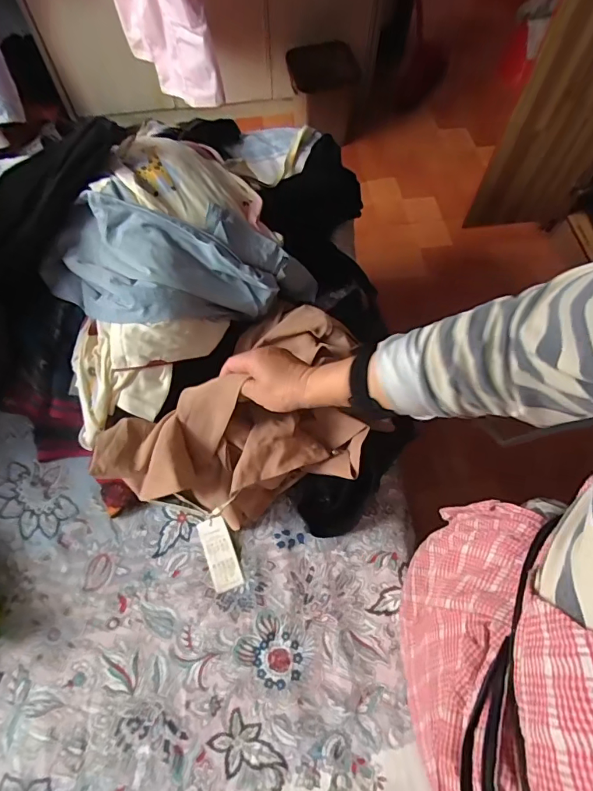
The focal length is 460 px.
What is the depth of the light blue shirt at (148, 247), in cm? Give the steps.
Edges: (58, 234), (276, 298)
True span ≈ 31.9 cm
Span in the image = √((276 - 58)² + (298 - 234)²) = 227 px
Distance = focal length × true span / span in the image = 460 × 31.9 / 227 = 64.6 cm
